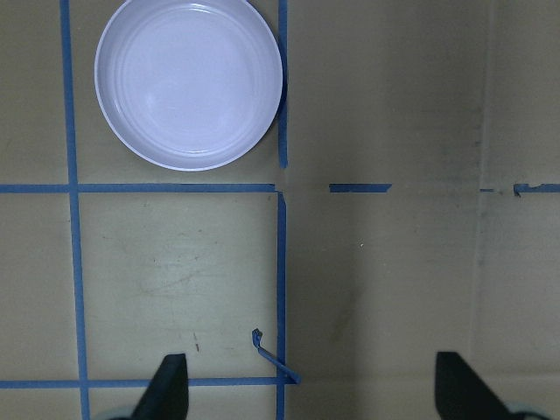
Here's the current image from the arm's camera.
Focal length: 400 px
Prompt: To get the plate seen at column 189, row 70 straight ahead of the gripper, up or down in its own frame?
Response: Up.

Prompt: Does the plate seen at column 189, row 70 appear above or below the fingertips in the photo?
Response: Above.

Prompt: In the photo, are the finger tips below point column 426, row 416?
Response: No.

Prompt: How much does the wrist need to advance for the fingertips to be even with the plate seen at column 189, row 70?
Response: 0.315 meters.

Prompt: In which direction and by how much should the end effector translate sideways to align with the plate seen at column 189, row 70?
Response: 0.117 meters left.

